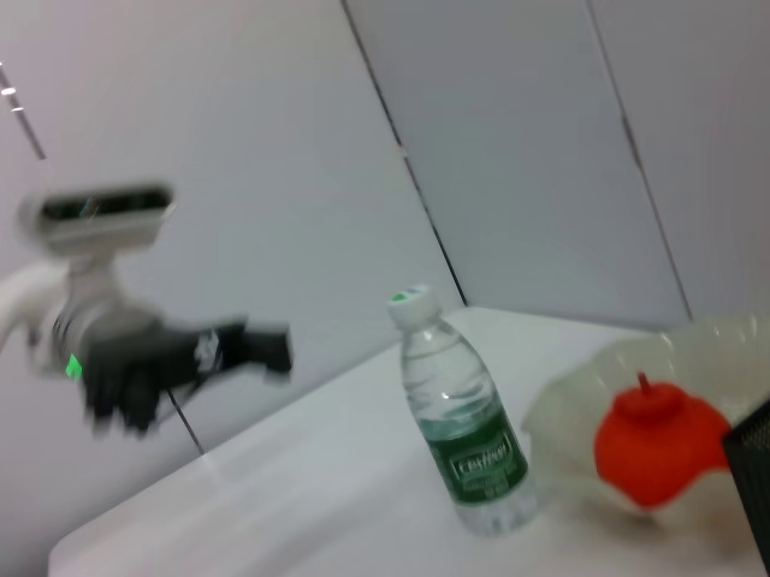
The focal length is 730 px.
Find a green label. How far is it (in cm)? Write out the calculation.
Position in the image: (481, 460)
Edges: (442, 478), (517, 445)
Apparent size = √((517 - 442)² + (478 - 445)²) = 82 px
Real size ≈ 5.7 cm
Distance from the camera = focal length × real size / apparent size = 730 × 5.7 / 82 = 50.7 cm
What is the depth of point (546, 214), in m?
0.761
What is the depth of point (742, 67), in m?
0.499
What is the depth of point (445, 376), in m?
0.479
